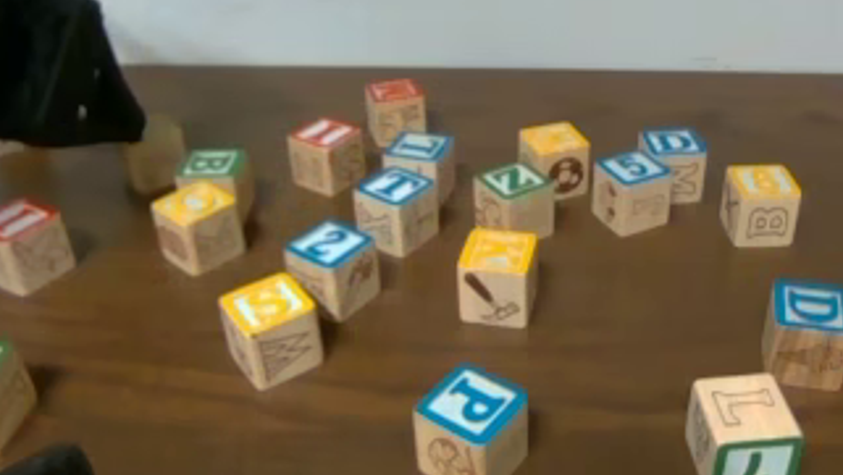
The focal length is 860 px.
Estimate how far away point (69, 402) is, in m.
0.334
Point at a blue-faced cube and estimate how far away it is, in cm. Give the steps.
Pixel: (471, 413)
Edge pixels: (418, 405), (524, 458)
Size in pixels = sqrt((524 - 418)^2 + (458 - 405)^2) = 119 px
Actual size ≈ 4.2 cm
Distance = focal length * actual size / size in pixels = 860 * 4.2 / 119 = 30.4 cm
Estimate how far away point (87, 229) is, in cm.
43.7
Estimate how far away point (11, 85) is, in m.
0.364
